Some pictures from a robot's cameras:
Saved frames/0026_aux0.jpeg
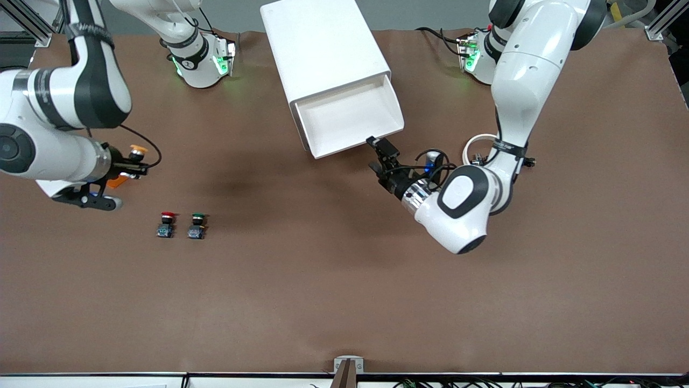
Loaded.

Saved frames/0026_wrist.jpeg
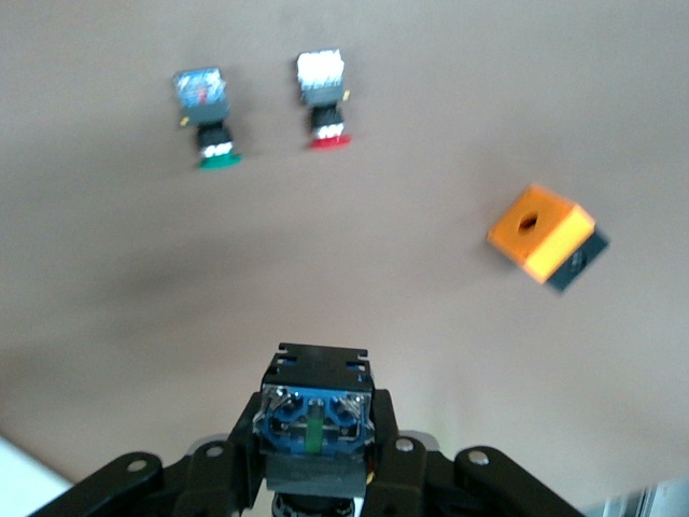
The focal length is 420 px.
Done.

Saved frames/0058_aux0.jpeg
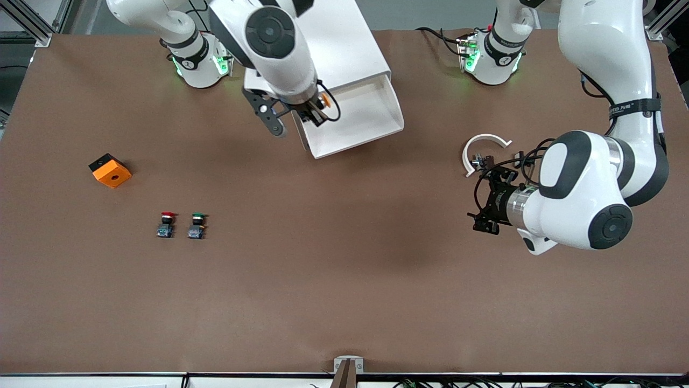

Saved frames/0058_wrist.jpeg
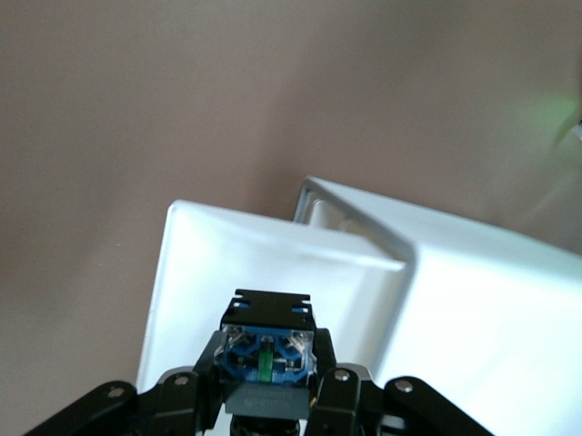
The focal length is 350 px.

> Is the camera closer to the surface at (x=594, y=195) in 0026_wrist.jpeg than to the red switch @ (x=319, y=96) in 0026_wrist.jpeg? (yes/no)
No
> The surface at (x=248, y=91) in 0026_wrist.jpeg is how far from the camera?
14.1 inches
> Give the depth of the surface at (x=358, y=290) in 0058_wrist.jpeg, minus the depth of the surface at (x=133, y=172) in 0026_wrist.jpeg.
-3.8 inches
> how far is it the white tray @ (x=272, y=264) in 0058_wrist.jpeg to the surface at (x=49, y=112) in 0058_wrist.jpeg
13.1 inches
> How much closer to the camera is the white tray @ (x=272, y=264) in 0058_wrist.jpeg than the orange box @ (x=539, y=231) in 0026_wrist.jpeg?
6.2 inches
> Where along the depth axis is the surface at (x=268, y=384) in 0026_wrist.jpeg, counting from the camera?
5.0 inches
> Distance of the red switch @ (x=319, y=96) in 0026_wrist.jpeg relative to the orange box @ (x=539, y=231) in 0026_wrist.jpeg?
9.6 inches
